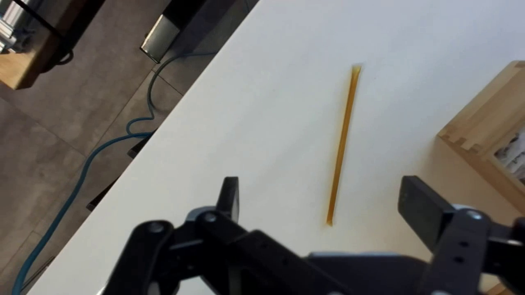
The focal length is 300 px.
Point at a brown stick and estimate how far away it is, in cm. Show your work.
Pixel: (343, 145)
Edges: (328, 224), (357, 65)
Apparent span = sqrt((357 - 328)^2 + (224 - 65)^2) = 162 px
Physical span ≈ 16.6 cm
Depth = focal length * physical span / apparent span = 300 * 16.6 / 162 = 30.7 cm
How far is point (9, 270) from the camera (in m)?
1.44
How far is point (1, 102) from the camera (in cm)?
117.6
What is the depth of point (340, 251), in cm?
33.4
